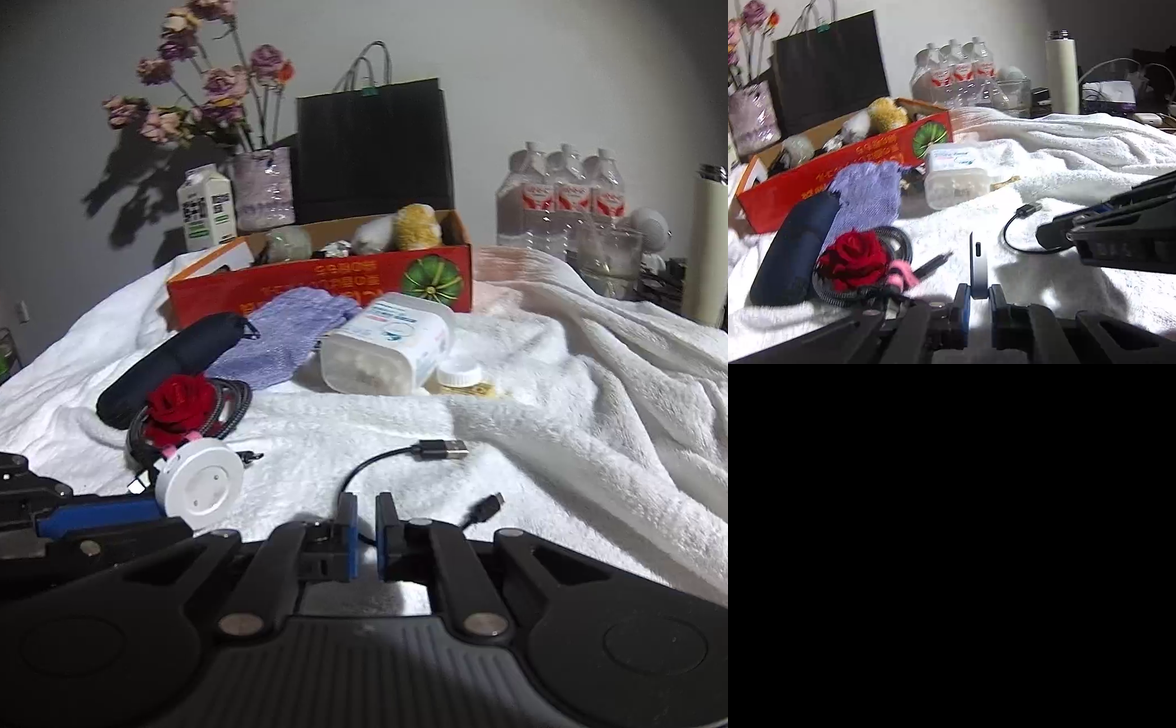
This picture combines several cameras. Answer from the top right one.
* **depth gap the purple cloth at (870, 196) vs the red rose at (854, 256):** 97 mm
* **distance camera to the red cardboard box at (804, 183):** 360 mm
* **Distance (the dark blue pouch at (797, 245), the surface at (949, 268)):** 129 mm
